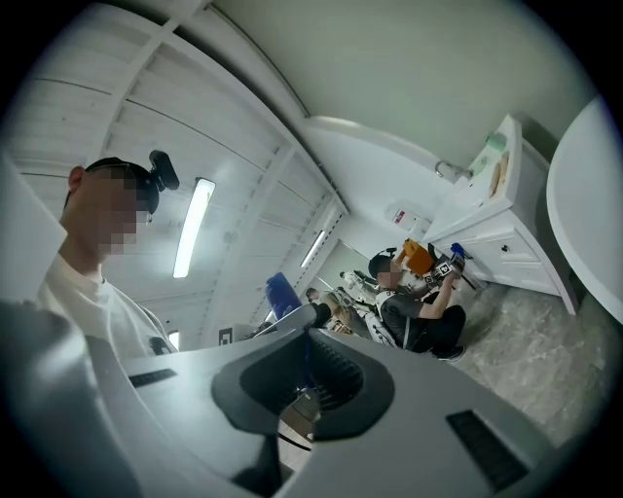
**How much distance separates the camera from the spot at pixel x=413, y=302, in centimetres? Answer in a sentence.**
The distance between the lens and the spot at pixel x=413, y=302 is 85.6 centimetres.

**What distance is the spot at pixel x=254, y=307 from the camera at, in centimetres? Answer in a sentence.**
The spot at pixel x=254, y=307 appears at a camera distance of 429.2 centimetres.

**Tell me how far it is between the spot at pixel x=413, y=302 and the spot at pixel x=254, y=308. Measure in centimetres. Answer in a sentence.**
The vector from the spot at pixel x=413, y=302 to the spot at pixel x=254, y=308 has a length of 448.0 centimetres.

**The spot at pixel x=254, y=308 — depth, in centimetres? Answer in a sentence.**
From the lens, the spot at pixel x=254, y=308 is about 433.9 centimetres away.

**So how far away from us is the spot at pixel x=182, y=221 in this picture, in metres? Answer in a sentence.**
The spot at pixel x=182, y=221 appears at a camera distance of 1.409 metres.

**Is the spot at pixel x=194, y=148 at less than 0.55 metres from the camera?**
nope

